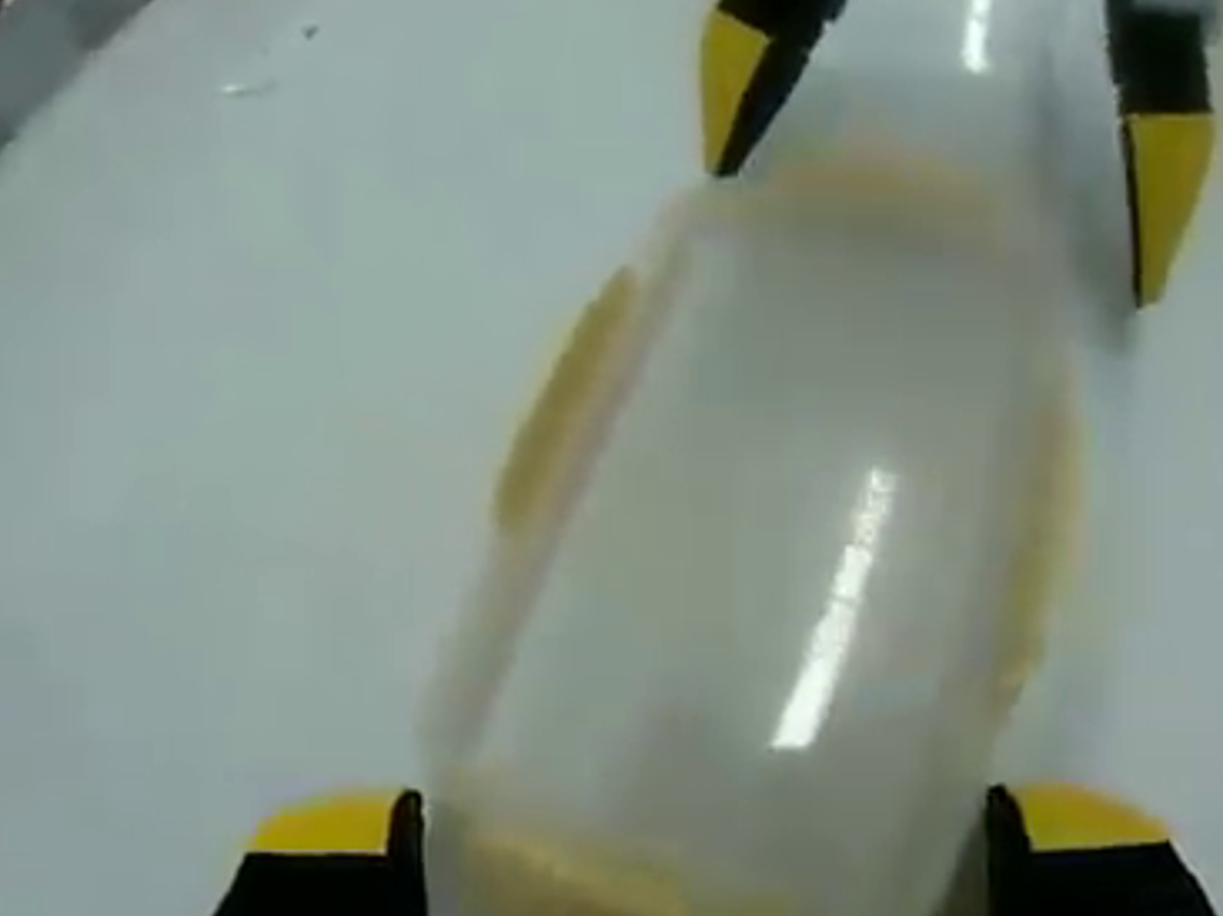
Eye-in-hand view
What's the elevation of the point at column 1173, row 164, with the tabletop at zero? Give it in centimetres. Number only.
5.1

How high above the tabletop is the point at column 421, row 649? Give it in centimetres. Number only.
0.0

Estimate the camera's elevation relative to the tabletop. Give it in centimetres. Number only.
14.4

